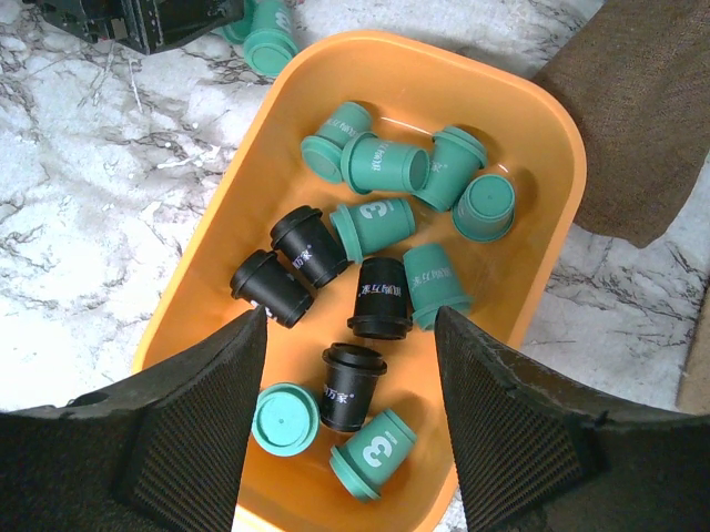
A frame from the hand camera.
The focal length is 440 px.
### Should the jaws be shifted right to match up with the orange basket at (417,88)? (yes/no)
yes

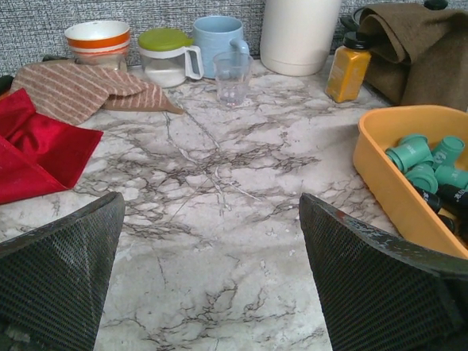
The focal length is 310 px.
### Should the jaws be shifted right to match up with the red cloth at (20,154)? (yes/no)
no

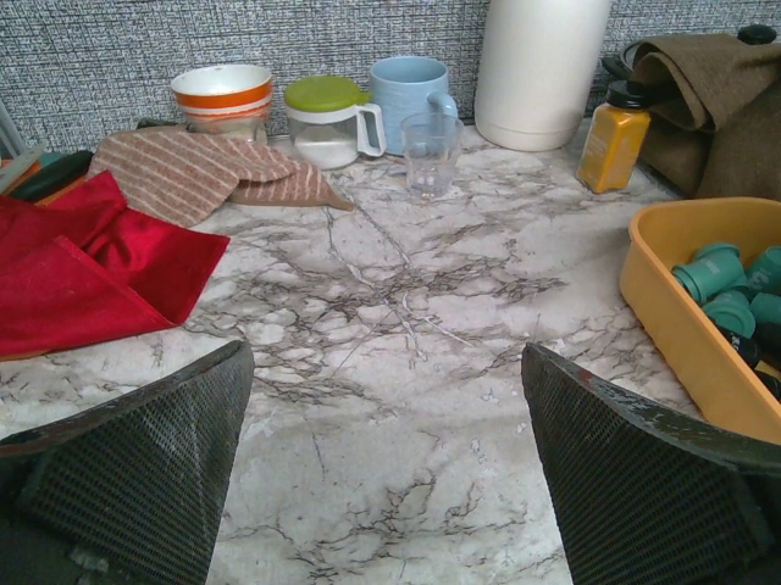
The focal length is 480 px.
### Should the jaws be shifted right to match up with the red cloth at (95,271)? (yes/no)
no

